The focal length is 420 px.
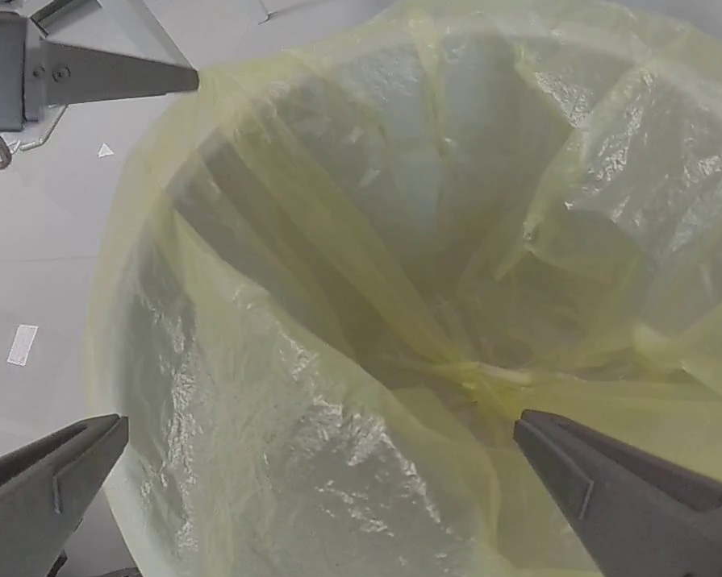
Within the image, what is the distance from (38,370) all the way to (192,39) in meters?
0.688

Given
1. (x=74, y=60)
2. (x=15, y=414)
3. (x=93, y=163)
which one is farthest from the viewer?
(x=93, y=163)

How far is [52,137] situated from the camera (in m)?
0.761

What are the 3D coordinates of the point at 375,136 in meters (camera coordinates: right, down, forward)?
(0.007, -0.069, 0.183)

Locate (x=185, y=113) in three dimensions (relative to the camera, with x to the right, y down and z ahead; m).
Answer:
(-0.078, -0.076, 0.164)

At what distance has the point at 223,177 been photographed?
0.162 meters

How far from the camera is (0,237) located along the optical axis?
2.162 feet

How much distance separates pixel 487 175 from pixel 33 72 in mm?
210

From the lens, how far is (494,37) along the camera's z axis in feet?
0.476

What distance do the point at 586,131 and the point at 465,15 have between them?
6.7 centimetres

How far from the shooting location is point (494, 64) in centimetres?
15.2

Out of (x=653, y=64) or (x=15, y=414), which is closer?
(x=653, y=64)

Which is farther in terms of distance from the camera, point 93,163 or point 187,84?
point 93,163

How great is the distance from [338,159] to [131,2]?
0.293m

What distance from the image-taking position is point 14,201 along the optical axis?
70.1 centimetres

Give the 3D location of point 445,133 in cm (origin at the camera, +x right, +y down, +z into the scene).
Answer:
(4.0, -7.0, 18.2)

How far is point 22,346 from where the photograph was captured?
50.7 cm

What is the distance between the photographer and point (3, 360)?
51.1 cm

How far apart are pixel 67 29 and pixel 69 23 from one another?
6.2 cm

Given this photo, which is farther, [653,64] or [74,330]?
[74,330]

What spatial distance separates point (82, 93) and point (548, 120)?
7.65 inches

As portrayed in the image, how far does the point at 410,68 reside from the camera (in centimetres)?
15.9

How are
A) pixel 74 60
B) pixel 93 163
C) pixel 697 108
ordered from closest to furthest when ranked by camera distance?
1. pixel 697 108
2. pixel 74 60
3. pixel 93 163
